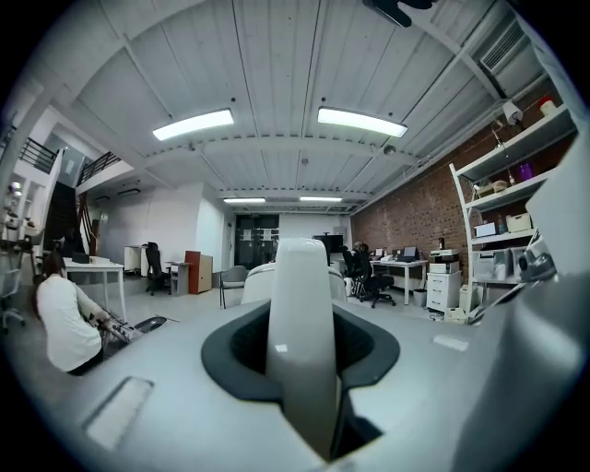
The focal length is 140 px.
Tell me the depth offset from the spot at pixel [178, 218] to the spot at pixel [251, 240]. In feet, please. 6.0
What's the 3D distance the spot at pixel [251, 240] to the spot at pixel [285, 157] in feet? 10.0
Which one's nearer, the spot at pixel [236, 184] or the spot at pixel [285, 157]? spot at pixel [285, 157]
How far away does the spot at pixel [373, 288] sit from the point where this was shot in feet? 7.4
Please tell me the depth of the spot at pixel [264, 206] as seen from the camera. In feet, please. 15.3
